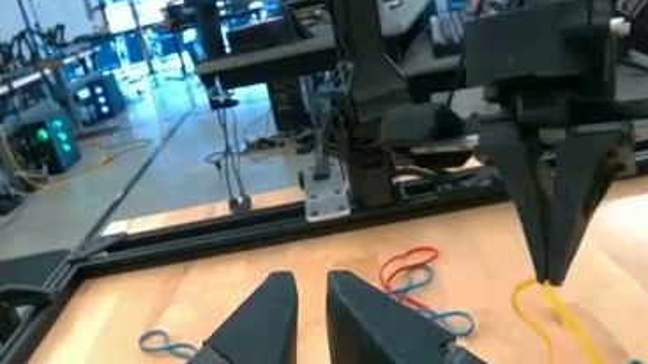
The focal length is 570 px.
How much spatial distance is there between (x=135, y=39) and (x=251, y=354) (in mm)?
5274

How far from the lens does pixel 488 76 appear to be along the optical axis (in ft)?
0.94

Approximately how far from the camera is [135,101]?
5095 mm

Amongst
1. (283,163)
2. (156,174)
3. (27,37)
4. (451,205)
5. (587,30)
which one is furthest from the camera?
(27,37)

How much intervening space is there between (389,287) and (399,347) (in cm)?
46.2

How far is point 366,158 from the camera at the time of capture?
636mm

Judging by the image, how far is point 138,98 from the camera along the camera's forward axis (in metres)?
5.09

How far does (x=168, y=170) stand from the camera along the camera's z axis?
3936 millimetres

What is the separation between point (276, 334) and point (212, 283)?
1.749 feet

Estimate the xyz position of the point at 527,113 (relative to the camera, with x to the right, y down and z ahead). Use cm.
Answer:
(10.3, -3.5, 30.9)

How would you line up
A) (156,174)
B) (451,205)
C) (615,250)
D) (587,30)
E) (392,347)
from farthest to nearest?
1. (156,174)
2. (451,205)
3. (615,250)
4. (587,30)
5. (392,347)

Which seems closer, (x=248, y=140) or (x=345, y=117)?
(x=345, y=117)

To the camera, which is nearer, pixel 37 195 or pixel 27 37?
pixel 37 195

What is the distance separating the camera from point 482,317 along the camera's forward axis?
461 millimetres

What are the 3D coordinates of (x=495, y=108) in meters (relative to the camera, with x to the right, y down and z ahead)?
(0.098, -0.042, 0.346)

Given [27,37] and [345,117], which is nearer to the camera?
[345,117]

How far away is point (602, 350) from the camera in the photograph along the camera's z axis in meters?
0.40

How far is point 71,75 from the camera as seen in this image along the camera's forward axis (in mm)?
4851

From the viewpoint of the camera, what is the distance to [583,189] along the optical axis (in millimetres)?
300

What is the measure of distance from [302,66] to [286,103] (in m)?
2.60

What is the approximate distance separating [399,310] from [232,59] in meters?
1.15

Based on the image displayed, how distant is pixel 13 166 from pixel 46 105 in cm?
71.3

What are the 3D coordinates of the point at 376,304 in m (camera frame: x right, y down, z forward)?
(0.008, 0.019, 0.090)
